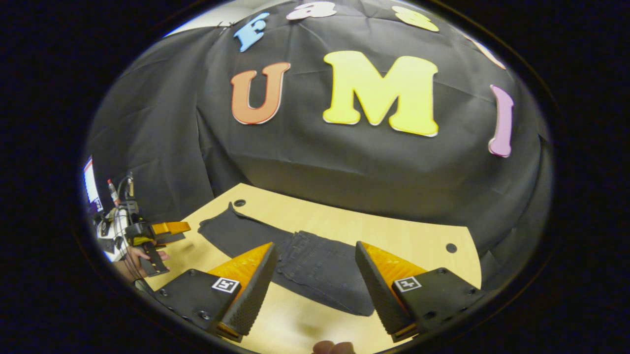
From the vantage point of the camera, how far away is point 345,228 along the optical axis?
52.9 cm

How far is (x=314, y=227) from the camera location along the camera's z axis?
53.4 cm

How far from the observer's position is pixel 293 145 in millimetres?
559

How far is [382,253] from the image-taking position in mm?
110

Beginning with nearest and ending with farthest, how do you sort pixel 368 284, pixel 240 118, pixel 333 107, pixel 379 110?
pixel 368 284 < pixel 379 110 < pixel 333 107 < pixel 240 118

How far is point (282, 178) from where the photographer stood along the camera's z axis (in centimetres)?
65.0

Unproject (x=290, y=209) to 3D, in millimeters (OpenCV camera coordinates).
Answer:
(-109, 131, 634)

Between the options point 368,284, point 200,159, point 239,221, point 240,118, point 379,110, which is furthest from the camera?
point 200,159

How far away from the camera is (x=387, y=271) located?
83 millimetres

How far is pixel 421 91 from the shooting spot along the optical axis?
32.3 centimetres

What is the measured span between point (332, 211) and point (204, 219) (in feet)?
1.769

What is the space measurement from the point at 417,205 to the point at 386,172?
0.694ft

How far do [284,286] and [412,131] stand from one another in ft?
1.974

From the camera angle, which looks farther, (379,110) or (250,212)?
(250,212)

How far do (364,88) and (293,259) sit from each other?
1.991 feet

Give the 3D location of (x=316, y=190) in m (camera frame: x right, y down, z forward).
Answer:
(-0.001, 0.040, 0.634)

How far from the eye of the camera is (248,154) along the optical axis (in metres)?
0.628

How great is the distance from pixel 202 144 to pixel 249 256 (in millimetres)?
835

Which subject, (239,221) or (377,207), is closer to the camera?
(239,221)

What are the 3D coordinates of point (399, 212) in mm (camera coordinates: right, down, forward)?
(334, 143, 557)

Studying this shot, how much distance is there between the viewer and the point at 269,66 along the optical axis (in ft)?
1.414

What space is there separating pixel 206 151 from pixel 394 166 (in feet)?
2.902

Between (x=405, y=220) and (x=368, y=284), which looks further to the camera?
(x=405, y=220)
